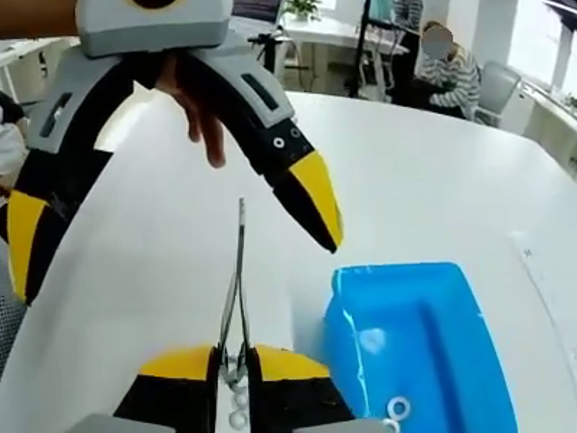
Q: Compare the depth of the surface at <218, 276> and the surface at <271, 210>; which is closer to the camera?
A: The surface at <218, 276>.
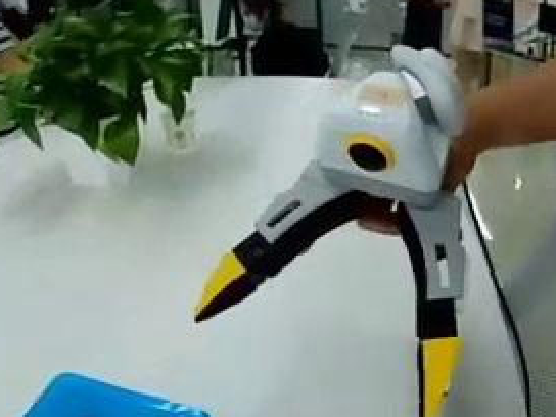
Q: Compare the depth of the surface at <366, 19> and the surface at <41, 93>; which is closer to the camera?
A: The surface at <41, 93>.
